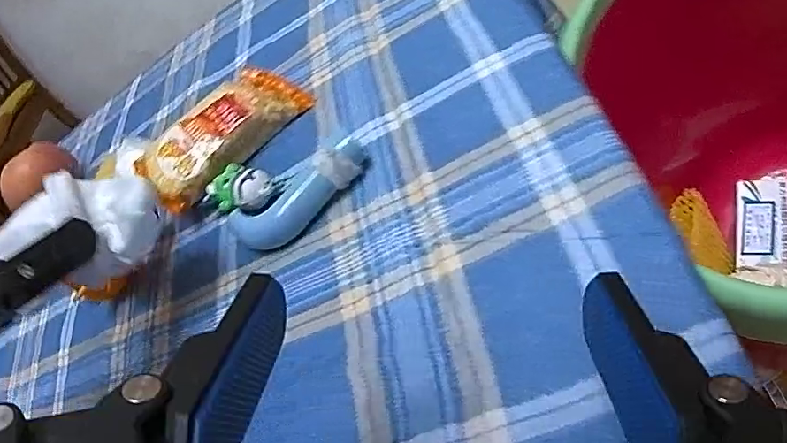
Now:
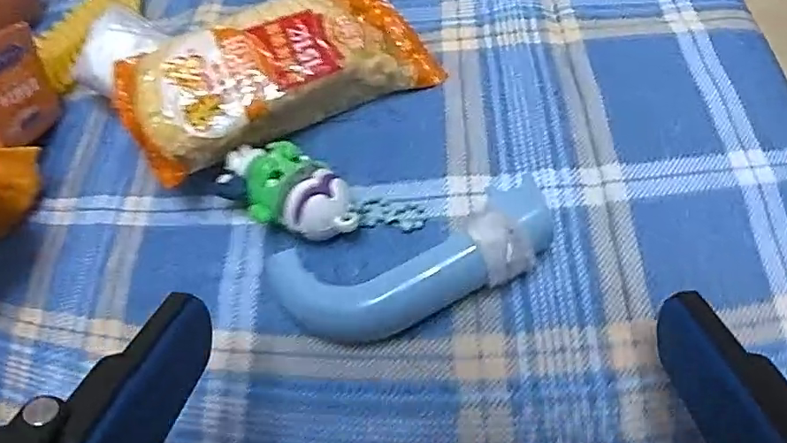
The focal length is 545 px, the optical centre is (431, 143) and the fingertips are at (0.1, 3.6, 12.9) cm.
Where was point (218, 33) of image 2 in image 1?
[181, 124]
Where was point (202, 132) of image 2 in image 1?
[187, 176]
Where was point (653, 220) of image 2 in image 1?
[426, 121]
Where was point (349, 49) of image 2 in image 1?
[252, 104]
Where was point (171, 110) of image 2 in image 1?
[168, 171]
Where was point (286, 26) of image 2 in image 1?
[216, 106]
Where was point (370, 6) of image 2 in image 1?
[264, 79]
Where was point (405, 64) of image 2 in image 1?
[288, 102]
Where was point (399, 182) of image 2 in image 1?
[295, 165]
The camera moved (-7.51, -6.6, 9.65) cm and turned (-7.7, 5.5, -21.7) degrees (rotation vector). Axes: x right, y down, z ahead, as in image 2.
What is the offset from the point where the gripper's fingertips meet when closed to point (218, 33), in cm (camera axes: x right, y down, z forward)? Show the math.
In image 1: (181, 124)
Lens distortion: too large to triangulate
Depth: about 16.0 cm
Right of the camera: about -6.7 cm
Down from the camera: about -3.5 cm
From the fingertips = (right, down, depth) - fingertips = (-6.7, -3.5, 16.0) - (0.1, 3.6, 12.9) = (-6.8, -7.1, 3.1) cm
Between the fingers? no
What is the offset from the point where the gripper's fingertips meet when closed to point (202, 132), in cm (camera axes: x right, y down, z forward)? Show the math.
In image 1: (187, 176)
Lens distortion: large, but it has little effect on this depth
Without the rotation = (187, 176) rotated by (7.7, -5.5, 21.7) degrees = (138, -5)
Parallax in y = -5 - 132 = -137 px
Pixels from centre = -5 - 143 = -148 px
Depth = (focal length * move down - pixels from centre * move ahead) / parallax = (545 * (-6.6) - (-148) * 9.65) / (-137) = (-3597 - (-1428.2)) / (-137) = -2168.8 / (-137) = 15.8 cm
Right of the camera: about -7.1 cm
Down from the camera: about -0.3 cm
From the fingertips = (right, down, depth) - fingertips = (-7.1, -0.3, 15.8) - (0.1, 3.6, 12.9) = (-7.2, -3.9, 2.9) cm
Between the fingers? no
